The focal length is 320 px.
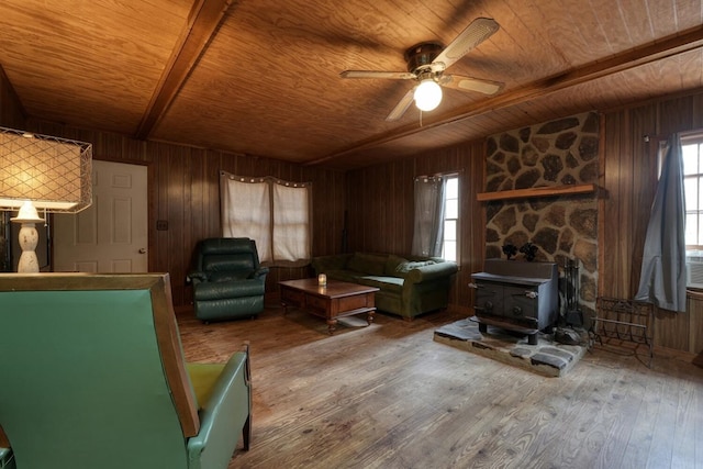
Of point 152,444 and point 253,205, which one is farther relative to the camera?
point 253,205

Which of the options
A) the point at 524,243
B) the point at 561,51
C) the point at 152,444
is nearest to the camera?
the point at 152,444

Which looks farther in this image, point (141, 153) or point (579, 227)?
point (141, 153)

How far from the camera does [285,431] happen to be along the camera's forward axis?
190 cm

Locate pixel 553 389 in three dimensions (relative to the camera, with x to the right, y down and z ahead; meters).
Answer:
(1.51, 1.16, 2.40)

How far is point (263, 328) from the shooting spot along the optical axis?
3.81m

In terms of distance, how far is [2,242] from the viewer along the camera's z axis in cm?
233

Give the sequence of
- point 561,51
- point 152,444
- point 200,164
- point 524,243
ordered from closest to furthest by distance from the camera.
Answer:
point 152,444 → point 561,51 → point 524,243 → point 200,164

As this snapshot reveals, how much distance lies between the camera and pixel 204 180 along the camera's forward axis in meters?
4.85

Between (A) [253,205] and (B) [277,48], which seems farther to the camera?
(A) [253,205]

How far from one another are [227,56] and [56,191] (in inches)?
58.1

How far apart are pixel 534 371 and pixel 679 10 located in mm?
2604

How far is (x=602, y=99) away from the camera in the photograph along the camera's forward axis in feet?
9.96

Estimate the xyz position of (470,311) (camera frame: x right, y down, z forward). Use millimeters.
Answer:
(1632, 1053, 4395)

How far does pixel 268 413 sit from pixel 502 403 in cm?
158

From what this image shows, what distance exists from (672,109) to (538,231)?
1561 millimetres

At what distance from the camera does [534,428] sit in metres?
1.92

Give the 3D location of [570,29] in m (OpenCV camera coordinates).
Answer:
(1.40, -1.31, 2.04)

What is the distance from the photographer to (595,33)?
2080 mm

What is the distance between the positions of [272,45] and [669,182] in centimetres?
355

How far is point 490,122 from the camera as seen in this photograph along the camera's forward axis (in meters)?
3.69

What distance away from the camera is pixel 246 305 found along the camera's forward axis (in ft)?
13.4

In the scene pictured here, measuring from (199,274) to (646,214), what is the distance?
4.89 meters
